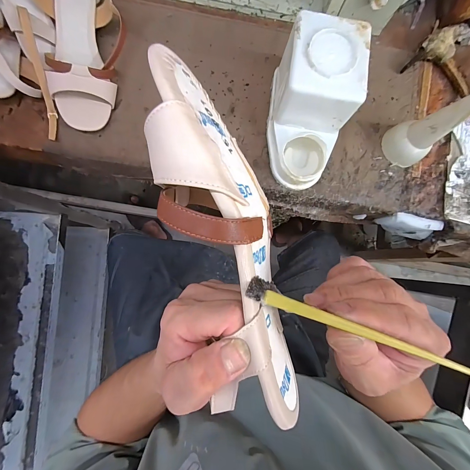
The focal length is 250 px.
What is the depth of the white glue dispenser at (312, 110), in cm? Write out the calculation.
Opposite edges: (334, 15), (299, 189)
Physical span ~ 25.1 cm
Apparent span = sqrt((334 - 299)**2 + (189 - 15)**2) = 177 px
Depth = focal length * physical span / apparent span = 250 * 25.1 / 177 = 35.5 cm
